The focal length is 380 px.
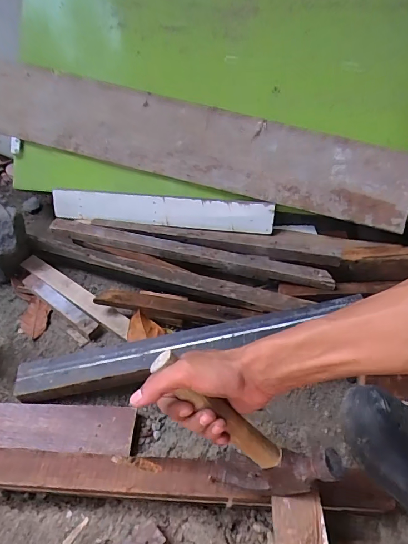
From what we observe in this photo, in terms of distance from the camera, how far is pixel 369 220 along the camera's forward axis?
81.6cm

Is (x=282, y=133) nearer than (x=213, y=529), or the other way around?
(x=213, y=529)

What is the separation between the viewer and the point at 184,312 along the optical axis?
2.196 ft

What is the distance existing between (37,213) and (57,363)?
19.87 inches

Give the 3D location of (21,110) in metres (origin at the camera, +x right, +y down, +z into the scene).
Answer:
(-0.390, -0.344, 0.820)

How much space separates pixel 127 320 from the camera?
0.698 meters

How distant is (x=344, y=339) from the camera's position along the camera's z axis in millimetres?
319

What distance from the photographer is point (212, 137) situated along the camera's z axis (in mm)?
800

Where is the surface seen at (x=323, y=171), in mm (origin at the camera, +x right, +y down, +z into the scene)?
(259, -217, 829)

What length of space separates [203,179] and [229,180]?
0.059 meters

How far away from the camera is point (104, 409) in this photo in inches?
23.00

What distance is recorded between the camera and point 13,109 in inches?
32.29

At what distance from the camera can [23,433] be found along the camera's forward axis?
55.9 centimetres

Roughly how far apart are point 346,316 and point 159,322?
44.4 cm

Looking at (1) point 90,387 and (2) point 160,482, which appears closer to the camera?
(2) point 160,482

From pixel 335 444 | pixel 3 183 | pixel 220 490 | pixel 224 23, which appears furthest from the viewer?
pixel 3 183

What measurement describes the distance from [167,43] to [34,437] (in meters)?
0.800

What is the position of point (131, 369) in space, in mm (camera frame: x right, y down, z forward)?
(-110, 147, 582)

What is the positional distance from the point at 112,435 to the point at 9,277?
1.423 feet

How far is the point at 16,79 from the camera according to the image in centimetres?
83.2

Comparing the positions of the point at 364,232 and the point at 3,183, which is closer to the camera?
the point at 364,232

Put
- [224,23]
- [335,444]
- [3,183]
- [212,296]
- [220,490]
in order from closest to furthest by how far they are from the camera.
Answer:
[220,490] < [335,444] < [212,296] < [224,23] < [3,183]

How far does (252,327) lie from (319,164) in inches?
16.94
